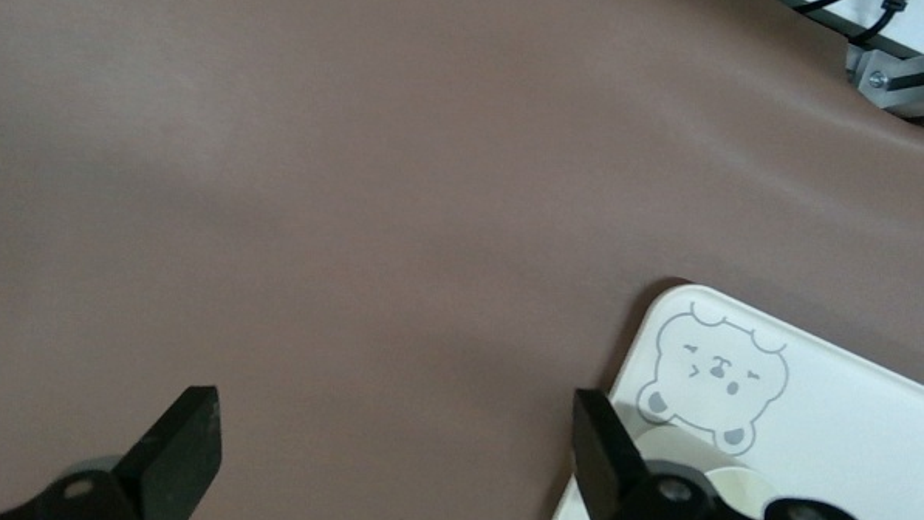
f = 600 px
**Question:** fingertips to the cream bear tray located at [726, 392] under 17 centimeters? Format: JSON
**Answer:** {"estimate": false}

